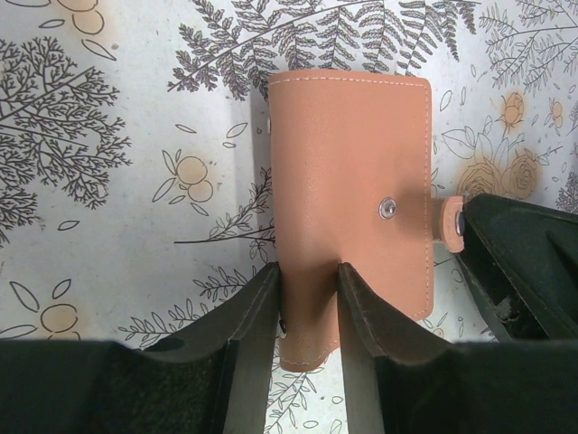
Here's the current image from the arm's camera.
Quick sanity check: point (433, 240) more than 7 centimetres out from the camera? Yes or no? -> yes
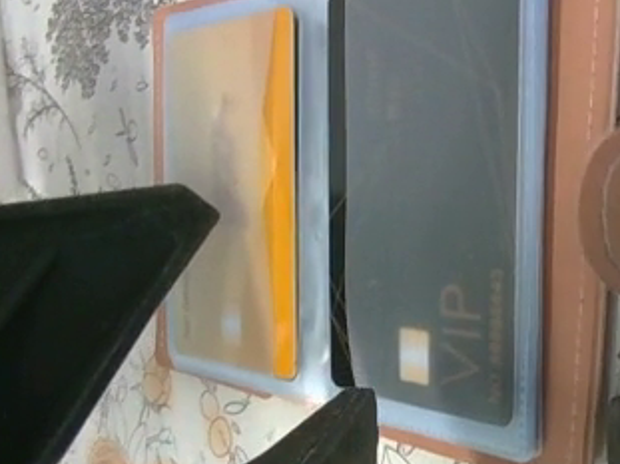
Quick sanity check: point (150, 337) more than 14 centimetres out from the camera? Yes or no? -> yes
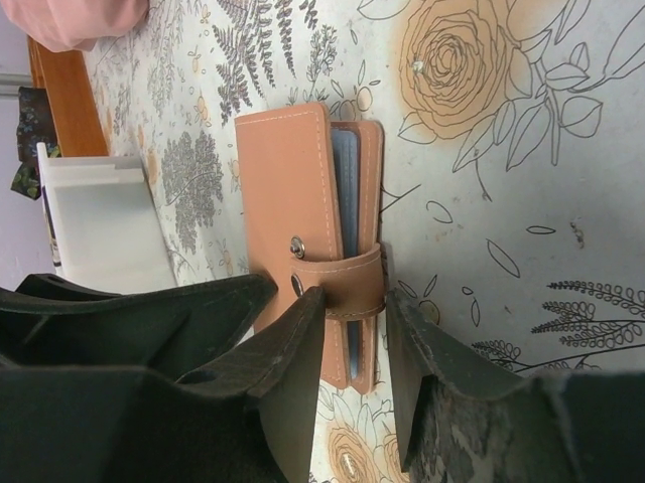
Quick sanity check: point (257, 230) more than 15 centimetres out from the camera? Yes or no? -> yes
